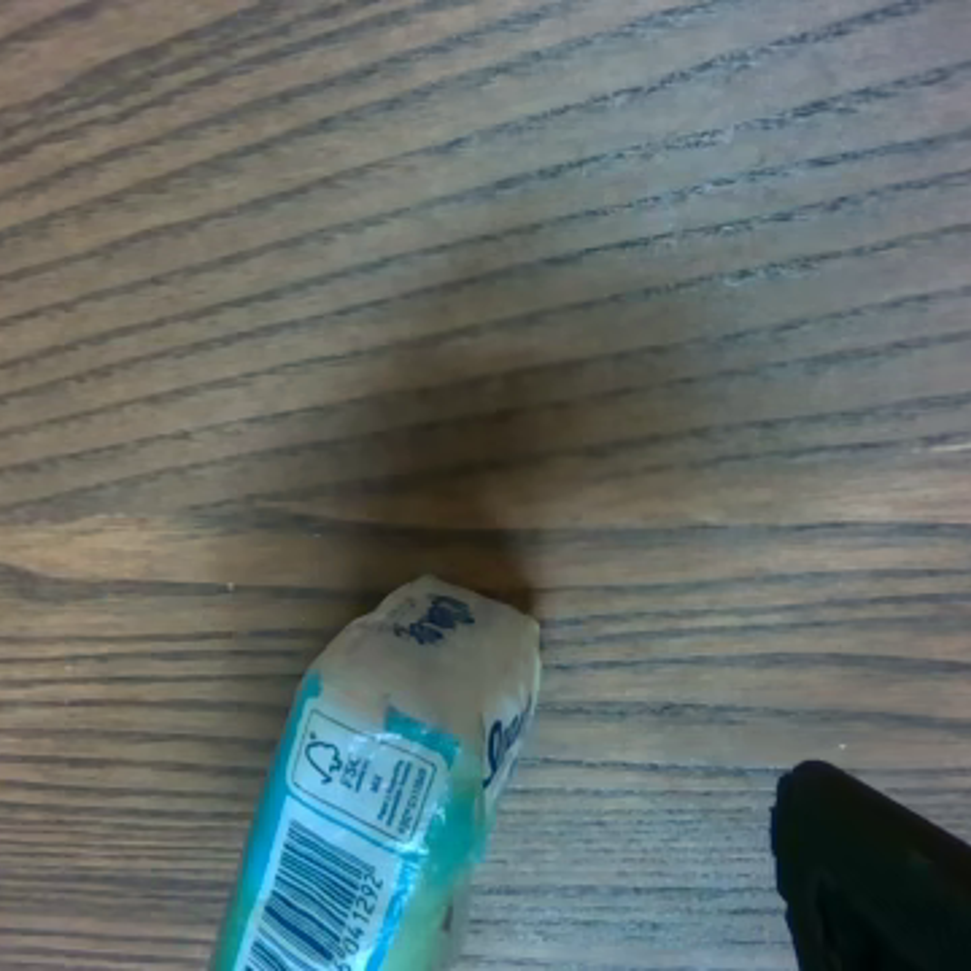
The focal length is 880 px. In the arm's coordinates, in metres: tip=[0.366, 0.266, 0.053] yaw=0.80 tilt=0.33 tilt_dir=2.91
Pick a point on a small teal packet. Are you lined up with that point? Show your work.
Small teal packet: pixel (387, 783)
Spot straight below the gripper: (408, 780)
Offset right in the picture ≈ -0.002 m
Offset up in the picture ≈ -0.001 m
Picture right, in the arm's axes = (cos(yaw), sin(yaw)) = (cos(0.80), sin(0.80)) = (0.697, 0.717)
Picture up, in the arm's axes = (-sin(yaw), cos(yaw)) = (-0.717, 0.697)
Move = offset right * picture right + offset up * picture up = -0.002 * (0.697, 0.717) + (-0.001) * (-0.717, 0.697) = (-0.001, -0.002) m
Target = tip + move = (0.366, 0.266) + (-0.001, -0.002) = (0.365, 0.264) m
Length of the move = sqrt((-0.001)^2 + (-0.002)^2) = 0.002 m
Lined up (within 0.02 m)? 0.002 < 0.02, so yes
